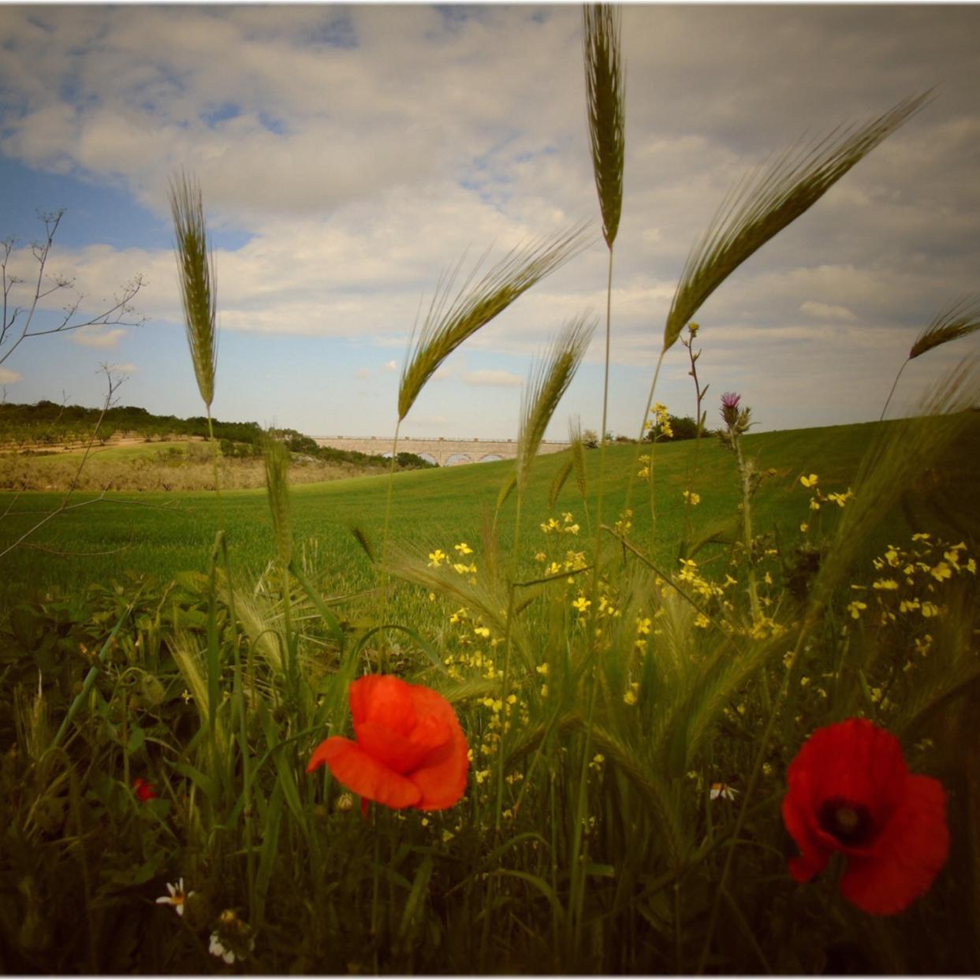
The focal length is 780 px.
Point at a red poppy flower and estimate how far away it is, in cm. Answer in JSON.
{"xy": [866, 815], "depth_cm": 28.2}
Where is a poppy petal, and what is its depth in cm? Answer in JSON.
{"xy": [903, 852], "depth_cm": 26.3}
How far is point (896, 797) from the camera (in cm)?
27.4
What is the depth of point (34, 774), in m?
0.420
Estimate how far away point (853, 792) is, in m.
0.281
